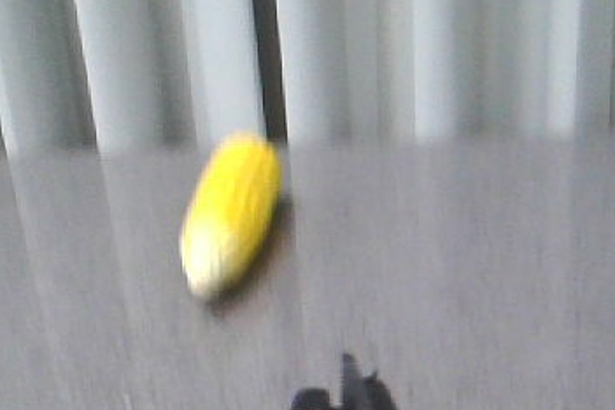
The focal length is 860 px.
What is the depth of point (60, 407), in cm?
39.4
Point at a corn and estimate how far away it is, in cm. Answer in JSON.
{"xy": [232, 207], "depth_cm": 50.8}
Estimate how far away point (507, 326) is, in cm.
43.8
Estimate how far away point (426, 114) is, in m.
0.744
